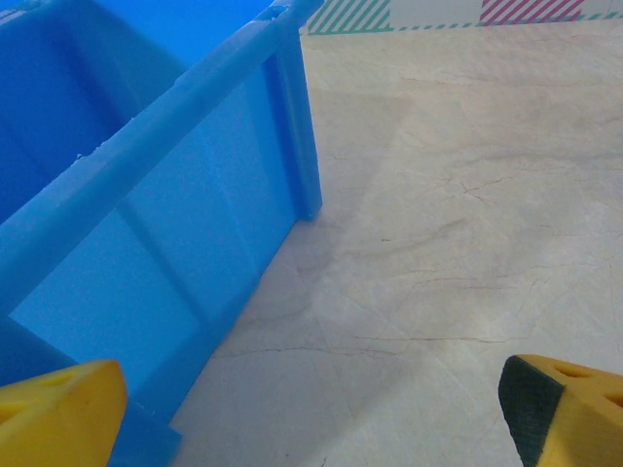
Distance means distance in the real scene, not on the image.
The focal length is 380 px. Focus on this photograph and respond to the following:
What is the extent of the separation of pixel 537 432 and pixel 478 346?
0.085m

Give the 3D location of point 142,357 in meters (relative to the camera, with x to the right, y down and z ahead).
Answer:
(-0.058, 0.043, 0.134)

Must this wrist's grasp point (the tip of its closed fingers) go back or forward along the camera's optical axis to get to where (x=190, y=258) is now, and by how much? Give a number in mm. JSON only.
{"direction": "forward", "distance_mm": 50}

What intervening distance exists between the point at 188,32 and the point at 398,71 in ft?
0.622

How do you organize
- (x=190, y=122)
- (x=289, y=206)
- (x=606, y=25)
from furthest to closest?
(x=606, y=25) → (x=289, y=206) → (x=190, y=122)

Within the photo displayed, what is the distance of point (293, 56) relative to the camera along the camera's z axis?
15.3 cm

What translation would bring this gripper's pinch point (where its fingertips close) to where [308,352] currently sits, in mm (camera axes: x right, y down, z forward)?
(-1, 18, 79)

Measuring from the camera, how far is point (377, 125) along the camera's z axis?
0.274 metres

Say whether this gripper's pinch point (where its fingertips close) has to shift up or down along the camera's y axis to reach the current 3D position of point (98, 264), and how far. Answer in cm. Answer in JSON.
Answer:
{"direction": "up", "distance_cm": 2.7}

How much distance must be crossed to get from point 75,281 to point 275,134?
10.4cm

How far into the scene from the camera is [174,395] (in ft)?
0.520

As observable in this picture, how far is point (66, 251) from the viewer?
3.43 inches

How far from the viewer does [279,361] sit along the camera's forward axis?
17.0cm

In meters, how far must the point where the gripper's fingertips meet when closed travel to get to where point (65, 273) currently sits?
0.069

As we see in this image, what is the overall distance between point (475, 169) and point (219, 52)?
17.0cm

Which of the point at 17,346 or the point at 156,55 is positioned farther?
the point at 156,55

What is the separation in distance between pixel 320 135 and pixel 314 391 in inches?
7.11

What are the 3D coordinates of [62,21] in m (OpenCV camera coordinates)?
(-0.130, -0.114, 0.202)

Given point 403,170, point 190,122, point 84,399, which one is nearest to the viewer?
point 84,399

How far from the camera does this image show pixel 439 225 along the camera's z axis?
0.680ft

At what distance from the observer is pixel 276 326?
0.182m

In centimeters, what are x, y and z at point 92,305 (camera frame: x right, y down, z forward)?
(-6.1, 2.0, 10.9)

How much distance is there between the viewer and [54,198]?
86mm

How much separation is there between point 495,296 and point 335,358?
0.079 meters

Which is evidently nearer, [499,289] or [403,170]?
[499,289]

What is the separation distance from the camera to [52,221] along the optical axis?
0.084 metres

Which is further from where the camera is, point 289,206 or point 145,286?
point 289,206
